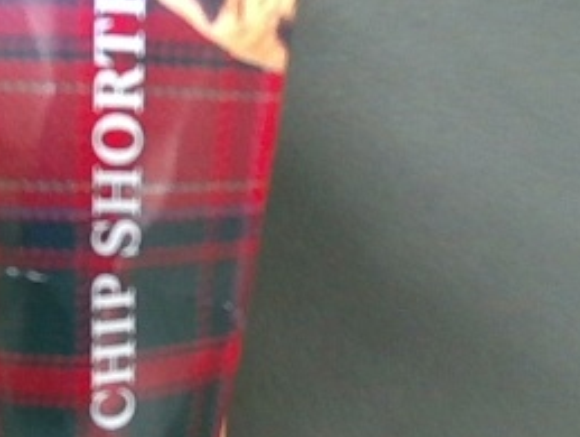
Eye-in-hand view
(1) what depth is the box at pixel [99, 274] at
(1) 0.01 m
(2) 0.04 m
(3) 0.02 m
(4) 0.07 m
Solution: (4)
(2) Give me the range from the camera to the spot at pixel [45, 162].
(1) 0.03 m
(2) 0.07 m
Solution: (2)
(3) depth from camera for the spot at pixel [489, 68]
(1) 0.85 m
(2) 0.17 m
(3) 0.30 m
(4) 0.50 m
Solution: (2)
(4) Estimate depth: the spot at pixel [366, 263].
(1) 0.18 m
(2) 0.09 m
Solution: (1)
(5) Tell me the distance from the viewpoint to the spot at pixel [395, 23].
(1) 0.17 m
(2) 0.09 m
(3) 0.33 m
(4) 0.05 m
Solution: (1)
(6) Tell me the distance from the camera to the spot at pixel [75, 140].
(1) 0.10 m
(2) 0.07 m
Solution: (2)
